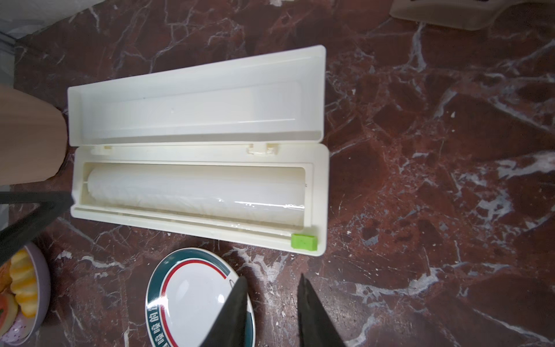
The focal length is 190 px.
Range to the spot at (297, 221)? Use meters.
0.178
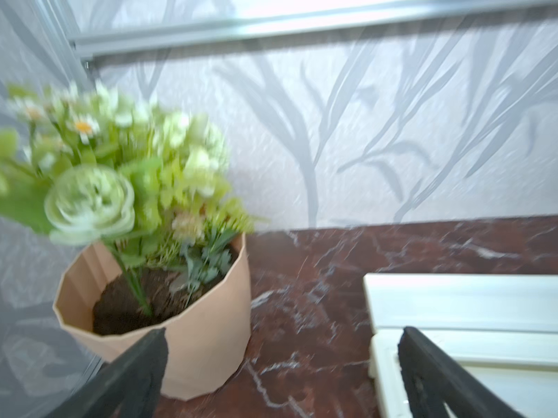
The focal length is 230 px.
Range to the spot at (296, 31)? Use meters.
0.385
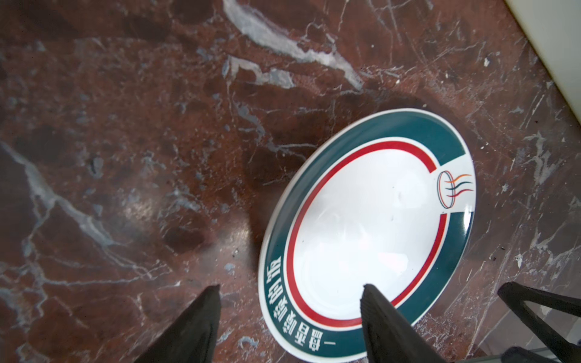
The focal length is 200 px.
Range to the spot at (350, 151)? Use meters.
0.121
